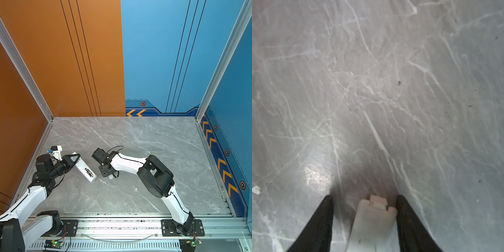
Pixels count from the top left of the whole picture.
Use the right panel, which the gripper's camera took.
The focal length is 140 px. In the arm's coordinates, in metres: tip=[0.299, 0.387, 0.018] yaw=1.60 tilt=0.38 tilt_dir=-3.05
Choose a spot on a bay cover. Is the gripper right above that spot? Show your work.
Bay cover: pixel (373, 224)
Going straight down, the gripper lands at: (365, 202)
Error right in the picture ≈ 0.006 m
Error up in the picture ≈ -0.014 m
Picture right, in the arm's axes = (cos(yaw), sin(yaw)) = (cos(1.60), sin(1.60)) = (-0.029, 1.000)
Picture up, in the arm's axes = (-sin(yaw), cos(yaw)) = (-1.000, -0.029)
Move = error right × picture right + error up × picture up = 0.006 × (-0.029, 1.000) + (-0.014) × (-1.000, -0.029) = (0.014, 0.006) m
Goal = tip + move = (0.299, 0.387) + (0.014, 0.006) = (0.313, 0.393) m
Length of the move = √(0.014² + 0.006²) = 0.015 m
Lined up (within 0.02 m)? 0.015 < 0.02, so yes
